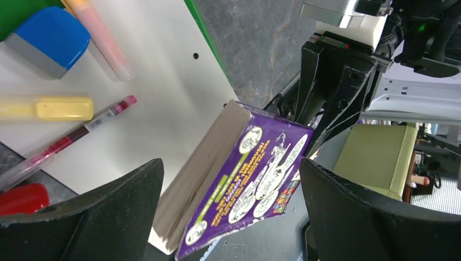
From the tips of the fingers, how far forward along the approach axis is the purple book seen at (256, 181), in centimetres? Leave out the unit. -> 2.3
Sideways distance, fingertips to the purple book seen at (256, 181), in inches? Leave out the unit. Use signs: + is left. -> -0.9
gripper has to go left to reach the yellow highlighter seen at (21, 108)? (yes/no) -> Yes
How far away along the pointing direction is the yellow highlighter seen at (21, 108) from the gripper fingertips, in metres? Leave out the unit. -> 0.060
